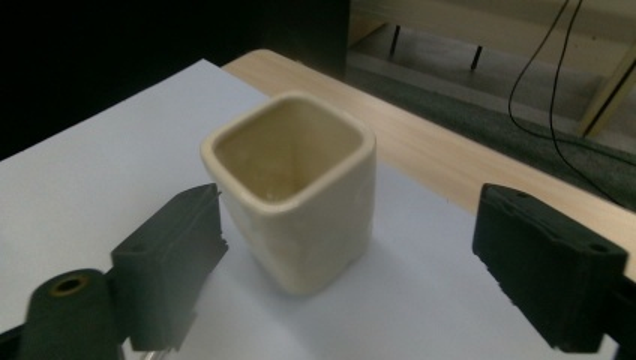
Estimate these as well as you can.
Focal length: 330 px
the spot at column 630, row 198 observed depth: 1006 mm.
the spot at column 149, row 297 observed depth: 65 mm.
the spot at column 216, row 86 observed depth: 423 mm.
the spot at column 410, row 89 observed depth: 1442 mm.
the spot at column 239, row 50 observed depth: 867 mm.
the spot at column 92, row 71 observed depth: 634 mm.
